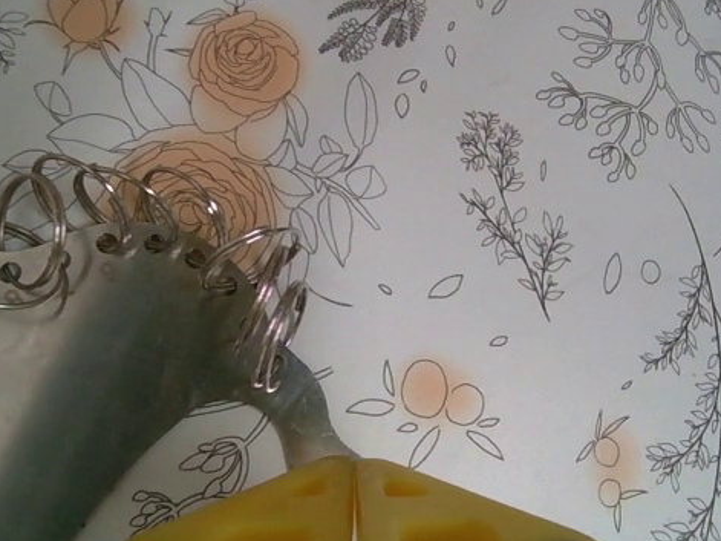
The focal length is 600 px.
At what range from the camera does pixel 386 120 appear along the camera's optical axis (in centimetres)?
14.9

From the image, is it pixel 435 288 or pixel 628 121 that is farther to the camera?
pixel 628 121

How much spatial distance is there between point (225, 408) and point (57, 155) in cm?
6.6

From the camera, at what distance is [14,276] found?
11.9cm

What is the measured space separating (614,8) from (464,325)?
10.9 cm

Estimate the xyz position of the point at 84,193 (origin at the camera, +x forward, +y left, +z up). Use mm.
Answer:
(128, 60, 17)

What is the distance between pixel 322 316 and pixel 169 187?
45 millimetres

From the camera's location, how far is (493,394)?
13.8 centimetres

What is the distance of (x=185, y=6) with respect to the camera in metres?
0.144

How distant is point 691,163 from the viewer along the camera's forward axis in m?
0.167

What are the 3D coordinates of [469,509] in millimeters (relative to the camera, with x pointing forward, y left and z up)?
(73, -13, -29)

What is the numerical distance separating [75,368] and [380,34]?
0.109 meters

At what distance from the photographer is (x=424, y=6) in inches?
6.30

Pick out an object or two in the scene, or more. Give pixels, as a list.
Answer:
- keyring [51, 359]

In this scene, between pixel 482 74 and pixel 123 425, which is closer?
pixel 123 425

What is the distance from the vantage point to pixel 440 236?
0.144m

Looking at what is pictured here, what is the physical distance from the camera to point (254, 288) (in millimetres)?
130

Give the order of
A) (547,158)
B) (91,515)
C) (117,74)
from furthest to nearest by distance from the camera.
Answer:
1. (547,158)
2. (117,74)
3. (91,515)
